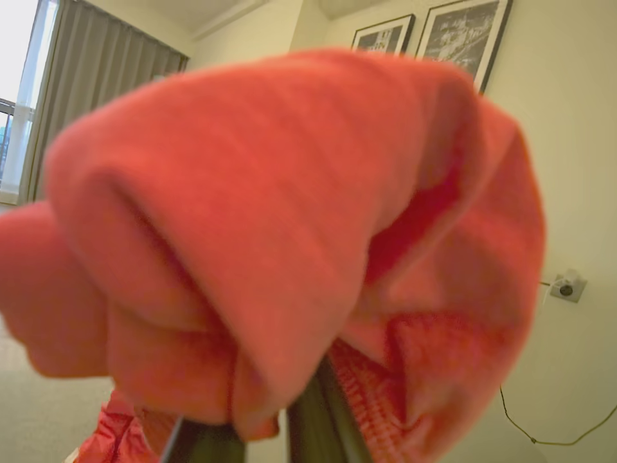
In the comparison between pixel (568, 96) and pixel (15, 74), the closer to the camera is pixel (568, 96).
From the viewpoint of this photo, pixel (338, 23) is 8 feet away.
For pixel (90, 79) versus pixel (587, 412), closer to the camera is pixel (587, 412).
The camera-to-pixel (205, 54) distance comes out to 11 feet.
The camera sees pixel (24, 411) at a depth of 1 foot.
